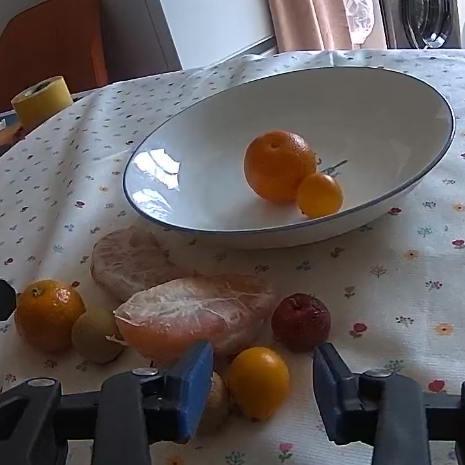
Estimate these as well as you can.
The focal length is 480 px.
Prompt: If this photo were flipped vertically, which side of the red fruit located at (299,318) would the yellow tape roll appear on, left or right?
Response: left

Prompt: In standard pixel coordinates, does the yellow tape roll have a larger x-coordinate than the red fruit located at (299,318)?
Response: no

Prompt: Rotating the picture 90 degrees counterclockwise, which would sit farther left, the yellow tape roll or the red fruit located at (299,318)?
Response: the yellow tape roll

